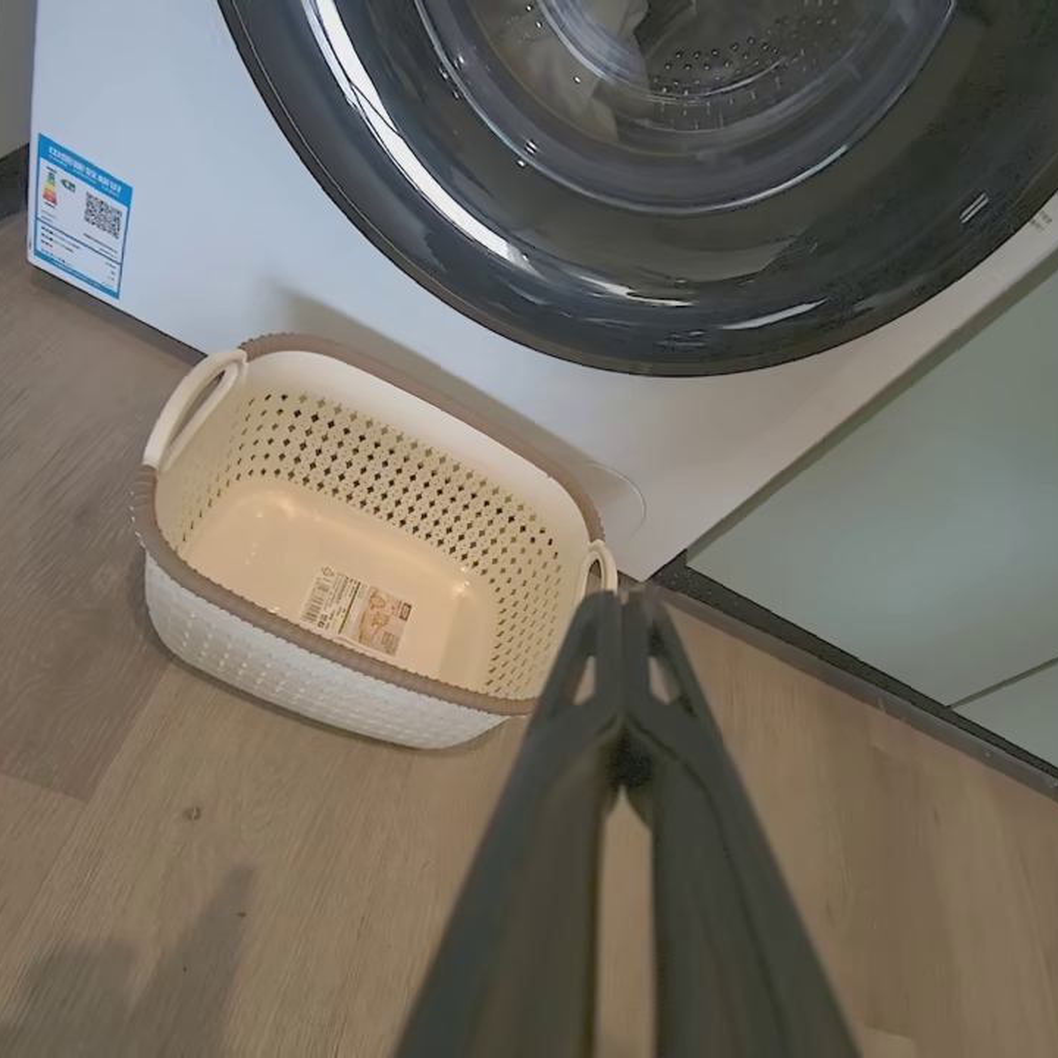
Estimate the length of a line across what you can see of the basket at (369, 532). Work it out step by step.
True size: about 24.1 cm
Edges: (280, 705), (440, 399)
Size in the image = sqrt((440 - 280)^2 + (705 - 399)^2) = 345 px
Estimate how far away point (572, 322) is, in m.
0.473
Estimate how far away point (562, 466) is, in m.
0.631
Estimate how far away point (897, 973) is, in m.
0.692
